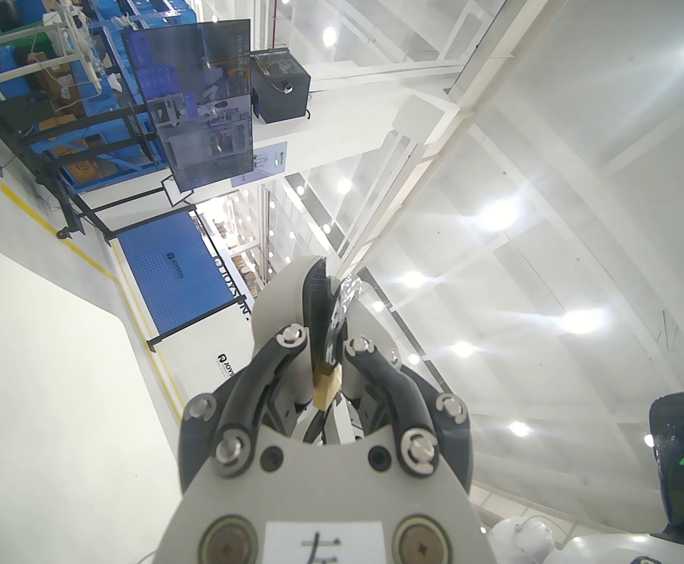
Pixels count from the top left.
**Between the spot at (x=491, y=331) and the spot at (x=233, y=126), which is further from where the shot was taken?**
spot at (x=491, y=331)

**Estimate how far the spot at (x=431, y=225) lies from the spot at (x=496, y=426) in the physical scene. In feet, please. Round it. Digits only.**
23

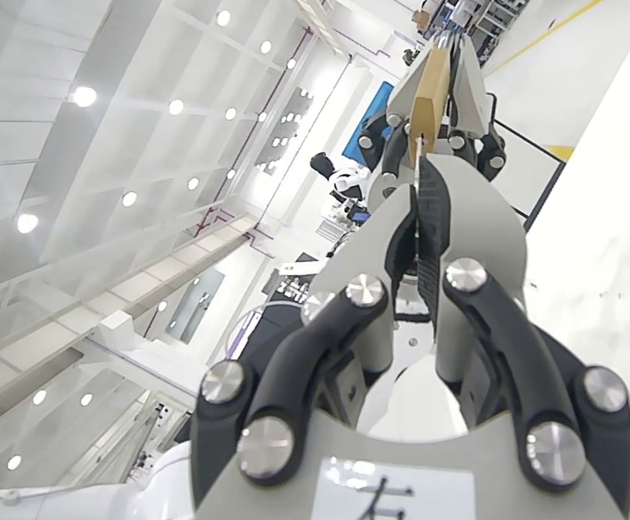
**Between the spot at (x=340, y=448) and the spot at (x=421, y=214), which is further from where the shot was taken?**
spot at (x=421, y=214)

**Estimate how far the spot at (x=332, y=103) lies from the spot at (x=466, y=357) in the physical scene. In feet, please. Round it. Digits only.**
21

